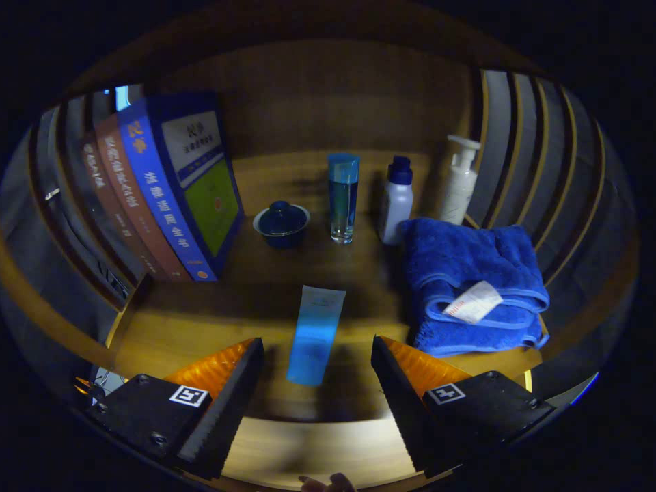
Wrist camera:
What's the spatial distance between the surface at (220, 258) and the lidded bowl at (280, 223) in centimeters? approx. 10.0cm
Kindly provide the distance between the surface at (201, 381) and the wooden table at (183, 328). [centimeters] approx. 16.5cm
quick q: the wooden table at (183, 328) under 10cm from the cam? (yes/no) no
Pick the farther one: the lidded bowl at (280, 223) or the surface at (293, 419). the lidded bowl at (280, 223)
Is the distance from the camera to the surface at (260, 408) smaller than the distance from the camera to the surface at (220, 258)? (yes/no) yes
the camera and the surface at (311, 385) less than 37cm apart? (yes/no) yes
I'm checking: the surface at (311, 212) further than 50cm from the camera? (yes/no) no
